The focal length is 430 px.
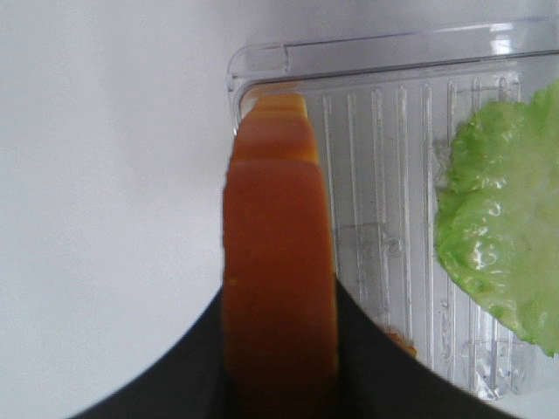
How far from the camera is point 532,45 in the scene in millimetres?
192

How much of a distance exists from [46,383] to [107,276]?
7.0cm

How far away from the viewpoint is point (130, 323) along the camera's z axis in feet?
0.719

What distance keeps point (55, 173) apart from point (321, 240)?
169 millimetres

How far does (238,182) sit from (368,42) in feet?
0.457

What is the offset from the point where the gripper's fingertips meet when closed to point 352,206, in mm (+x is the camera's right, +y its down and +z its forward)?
(36, -24, 87)

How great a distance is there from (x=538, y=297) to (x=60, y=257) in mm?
219

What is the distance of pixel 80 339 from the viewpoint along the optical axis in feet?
0.723

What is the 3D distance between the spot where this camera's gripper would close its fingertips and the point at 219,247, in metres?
0.094

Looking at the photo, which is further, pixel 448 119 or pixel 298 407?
pixel 448 119

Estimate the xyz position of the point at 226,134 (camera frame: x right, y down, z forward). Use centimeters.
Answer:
(-2.3, -2.6, 19.8)

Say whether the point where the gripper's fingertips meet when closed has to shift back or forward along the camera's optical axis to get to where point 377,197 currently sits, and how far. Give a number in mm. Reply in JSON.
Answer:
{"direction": "forward", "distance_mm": 86}

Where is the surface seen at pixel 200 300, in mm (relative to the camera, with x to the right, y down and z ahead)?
(-39, 55, 217)

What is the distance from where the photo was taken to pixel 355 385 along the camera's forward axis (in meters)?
0.068

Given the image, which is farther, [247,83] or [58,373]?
[58,373]

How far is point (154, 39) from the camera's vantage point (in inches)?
7.37

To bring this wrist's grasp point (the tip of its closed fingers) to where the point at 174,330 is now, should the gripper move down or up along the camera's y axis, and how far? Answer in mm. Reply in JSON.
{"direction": "down", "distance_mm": 40}

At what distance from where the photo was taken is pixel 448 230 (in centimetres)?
20.5

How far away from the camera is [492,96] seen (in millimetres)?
197

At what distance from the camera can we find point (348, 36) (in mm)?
189

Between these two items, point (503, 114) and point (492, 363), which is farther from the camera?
point (492, 363)

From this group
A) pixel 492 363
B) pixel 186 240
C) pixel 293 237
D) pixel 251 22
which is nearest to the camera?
pixel 293 237

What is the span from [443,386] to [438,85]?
6.16 inches

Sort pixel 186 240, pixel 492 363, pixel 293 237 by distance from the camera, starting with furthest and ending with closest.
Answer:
pixel 492 363 > pixel 186 240 > pixel 293 237

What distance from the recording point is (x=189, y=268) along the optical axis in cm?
21.3

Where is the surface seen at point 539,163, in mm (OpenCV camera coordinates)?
(110, -11, 182)

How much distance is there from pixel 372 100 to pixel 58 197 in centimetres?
15.2
